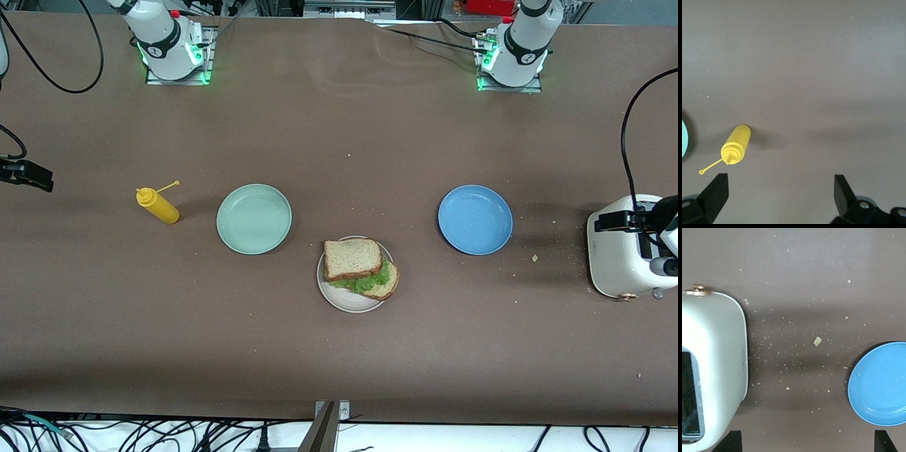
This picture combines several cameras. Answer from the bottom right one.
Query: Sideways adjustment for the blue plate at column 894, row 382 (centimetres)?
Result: right 16.8 cm
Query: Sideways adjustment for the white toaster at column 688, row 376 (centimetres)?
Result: left 18.7 cm
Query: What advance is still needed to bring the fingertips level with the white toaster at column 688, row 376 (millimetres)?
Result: 163 mm
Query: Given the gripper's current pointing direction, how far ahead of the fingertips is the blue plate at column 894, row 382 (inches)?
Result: 13.0 in
